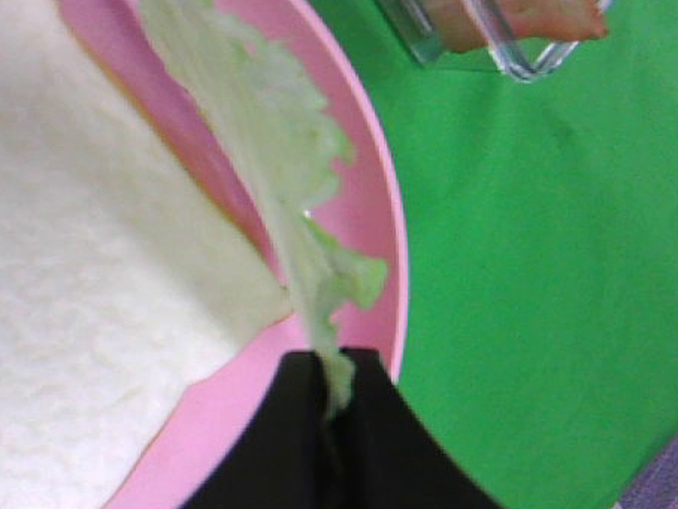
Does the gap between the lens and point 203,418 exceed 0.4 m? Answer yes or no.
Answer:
No.
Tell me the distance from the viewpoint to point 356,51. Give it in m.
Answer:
~0.229 m.
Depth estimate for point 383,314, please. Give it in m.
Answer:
~0.214 m.
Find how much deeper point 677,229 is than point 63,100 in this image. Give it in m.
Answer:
~0.175 m.
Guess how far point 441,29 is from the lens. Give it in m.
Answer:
~0.223 m.
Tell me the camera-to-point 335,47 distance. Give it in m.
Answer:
~0.190 m.
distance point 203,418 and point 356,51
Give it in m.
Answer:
~0.120 m.
